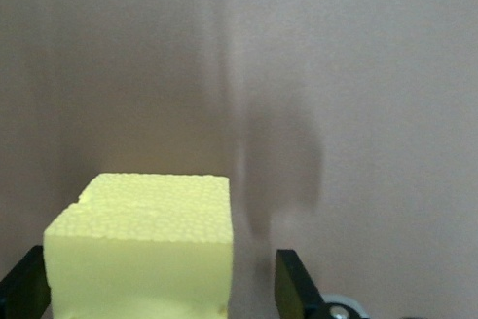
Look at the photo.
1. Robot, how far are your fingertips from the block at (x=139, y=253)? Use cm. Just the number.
5.8
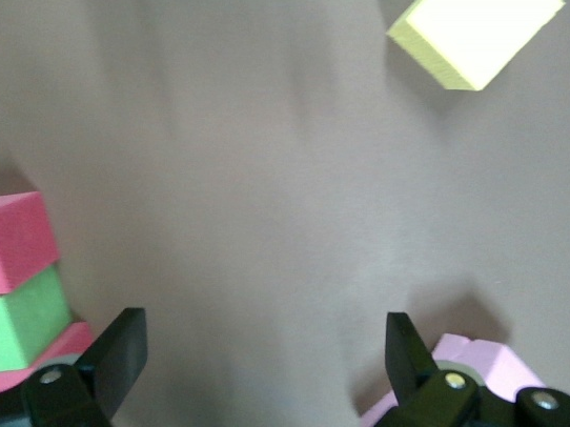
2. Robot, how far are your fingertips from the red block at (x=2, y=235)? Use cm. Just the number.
23.0
